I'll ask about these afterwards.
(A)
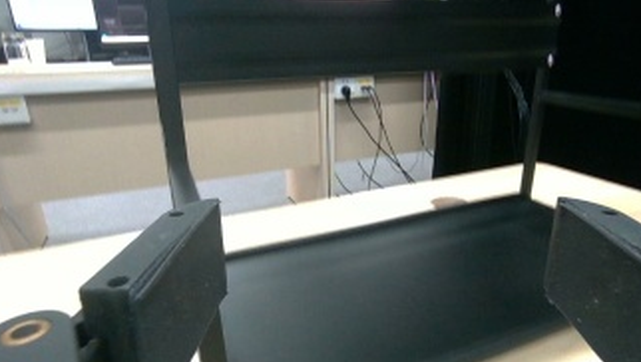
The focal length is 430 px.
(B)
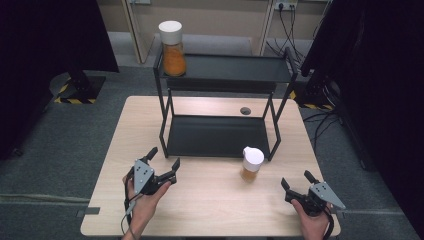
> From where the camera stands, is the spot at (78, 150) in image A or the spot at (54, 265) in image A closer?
spot at (54, 265) in image A
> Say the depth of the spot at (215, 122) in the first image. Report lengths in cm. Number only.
151.3
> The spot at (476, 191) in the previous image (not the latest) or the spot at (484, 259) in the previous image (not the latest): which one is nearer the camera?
spot at (484, 259) in the previous image (not the latest)
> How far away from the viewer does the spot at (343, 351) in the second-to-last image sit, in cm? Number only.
23.7
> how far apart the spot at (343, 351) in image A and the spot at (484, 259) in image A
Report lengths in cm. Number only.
14.6
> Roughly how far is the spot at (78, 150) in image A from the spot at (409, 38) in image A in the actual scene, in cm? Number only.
131.9
